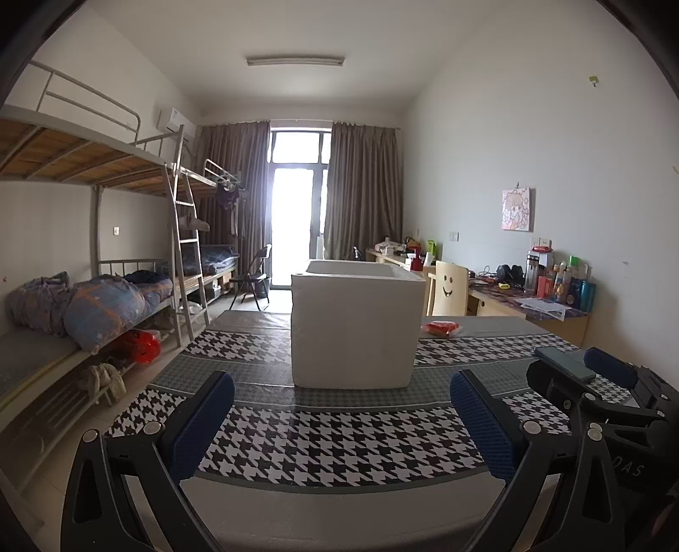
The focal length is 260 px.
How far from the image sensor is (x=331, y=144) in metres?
3.57

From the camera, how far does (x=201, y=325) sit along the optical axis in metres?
2.32

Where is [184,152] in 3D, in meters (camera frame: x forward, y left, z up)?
(3.038, 2.414, 2.203)

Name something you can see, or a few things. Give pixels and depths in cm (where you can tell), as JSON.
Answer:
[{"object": "small red soft packet", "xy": [441, 329], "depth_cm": 56.3}, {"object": "houndstooth-covered table", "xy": [322, 440], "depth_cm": 25.1}, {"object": "white foam box", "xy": [356, 330], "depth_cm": 33.1}, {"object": "cluttered desk", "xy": [530, 297]}]

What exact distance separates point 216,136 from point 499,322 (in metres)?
4.50

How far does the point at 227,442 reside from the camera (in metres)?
0.23

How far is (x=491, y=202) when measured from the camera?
1.74 m

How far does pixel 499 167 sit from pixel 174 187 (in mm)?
2523

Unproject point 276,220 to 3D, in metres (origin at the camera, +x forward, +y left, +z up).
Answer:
(3.877, 1.006, 1.181)

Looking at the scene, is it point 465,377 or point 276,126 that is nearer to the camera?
point 465,377

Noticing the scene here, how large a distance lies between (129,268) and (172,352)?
3.788ft

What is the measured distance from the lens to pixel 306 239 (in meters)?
4.00

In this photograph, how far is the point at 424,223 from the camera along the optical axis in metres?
3.08

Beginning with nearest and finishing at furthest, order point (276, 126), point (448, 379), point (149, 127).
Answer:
point (448, 379) < point (149, 127) < point (276, 126)

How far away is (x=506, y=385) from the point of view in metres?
0.35

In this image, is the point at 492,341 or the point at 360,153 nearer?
the point at 492,341

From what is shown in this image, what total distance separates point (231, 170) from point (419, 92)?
10.002 ft

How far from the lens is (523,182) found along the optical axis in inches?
52.31
